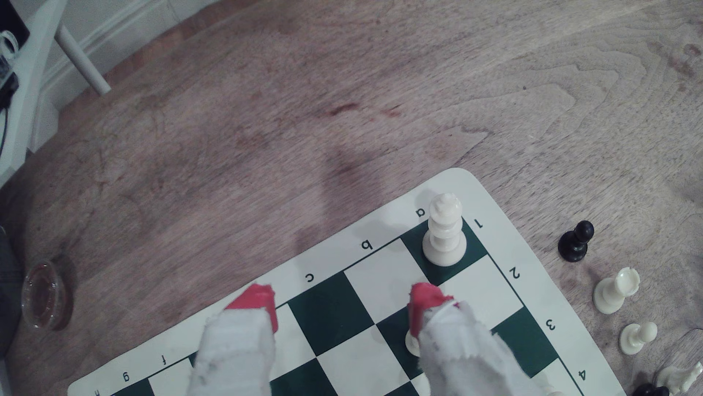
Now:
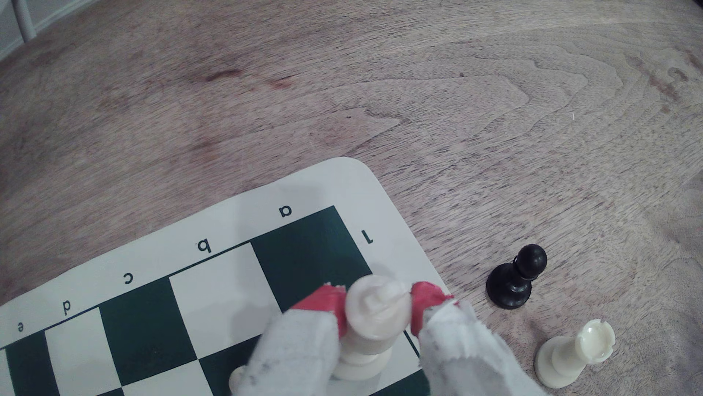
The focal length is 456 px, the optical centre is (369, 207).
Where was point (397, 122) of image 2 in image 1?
[485, 135]
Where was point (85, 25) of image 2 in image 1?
[184, 67]
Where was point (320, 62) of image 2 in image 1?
[418, 90]
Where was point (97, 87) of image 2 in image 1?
[227, 126]
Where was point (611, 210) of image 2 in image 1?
[641, 182]
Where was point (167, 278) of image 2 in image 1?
[342, 272]
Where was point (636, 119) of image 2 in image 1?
[657, 103]
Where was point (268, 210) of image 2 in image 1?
[408, 213]
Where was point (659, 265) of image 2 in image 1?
[678, 220]
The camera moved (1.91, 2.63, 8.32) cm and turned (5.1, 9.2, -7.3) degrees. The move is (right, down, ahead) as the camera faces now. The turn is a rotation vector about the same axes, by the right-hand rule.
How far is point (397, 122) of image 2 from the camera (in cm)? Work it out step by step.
In image 1: (485, 135)
Lens distortion: small
Without the rotation = (485, 135) rotated by (-5.1, -9.2, 7.3) degrees = (414, 188)
Parallax in y = 188 − 122 = 66 px
Pixels from centre = 188 − 207 = -19 px
Depth = (focal length × move down − pixels from centre × move ahead) ÷ parallax = (456 × 2.63 − (-19) × 8.32) ÷ 66 = (1199.28 − (-158.08)) ÷ 66 = 1357.36 ÷ 66 = 20.6 cm
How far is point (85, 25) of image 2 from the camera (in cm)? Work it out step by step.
In image 1: (184, 67)
Lens distortion: too large to triangulate
Depth by eye ≈ 26.2 cm
